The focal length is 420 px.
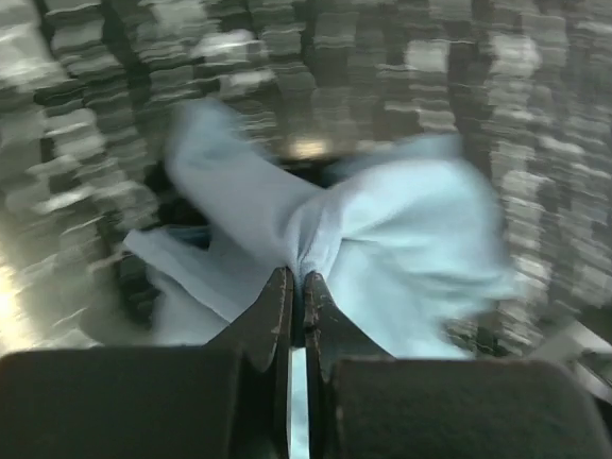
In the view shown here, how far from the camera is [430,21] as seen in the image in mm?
391

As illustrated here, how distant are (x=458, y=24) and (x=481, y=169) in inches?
5.97

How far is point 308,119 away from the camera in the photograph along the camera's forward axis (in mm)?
341

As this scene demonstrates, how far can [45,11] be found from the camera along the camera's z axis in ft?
0.80

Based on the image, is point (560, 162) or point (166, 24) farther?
point (560, 162)

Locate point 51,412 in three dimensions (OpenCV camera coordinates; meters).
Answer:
(-0.019, 0.014, 0.031)

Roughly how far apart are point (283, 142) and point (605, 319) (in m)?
0.30

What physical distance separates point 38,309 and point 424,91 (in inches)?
14.45

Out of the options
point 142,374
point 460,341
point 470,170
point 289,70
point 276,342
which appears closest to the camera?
point 142,374

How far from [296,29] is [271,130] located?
0.08 metres

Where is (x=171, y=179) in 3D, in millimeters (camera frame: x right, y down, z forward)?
(-95, -36, 294)

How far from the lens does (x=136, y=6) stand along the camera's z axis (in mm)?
267

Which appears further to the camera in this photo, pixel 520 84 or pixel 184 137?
pixel 520 84

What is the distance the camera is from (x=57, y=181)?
25.9cm

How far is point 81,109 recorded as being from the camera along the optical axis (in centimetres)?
26.0

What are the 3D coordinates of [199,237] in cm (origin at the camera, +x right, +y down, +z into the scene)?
(-7.5, 0.6, 29.3)

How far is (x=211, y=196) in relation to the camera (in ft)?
0.84

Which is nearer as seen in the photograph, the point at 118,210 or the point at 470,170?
the point at 118,210

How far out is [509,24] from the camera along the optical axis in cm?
44.6

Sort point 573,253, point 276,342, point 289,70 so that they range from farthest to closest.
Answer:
point 573,253 → point 289,70 → point 276,342

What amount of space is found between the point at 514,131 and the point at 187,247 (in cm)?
39.6

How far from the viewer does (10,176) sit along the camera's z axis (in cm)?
24.6

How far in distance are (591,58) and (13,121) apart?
637mm
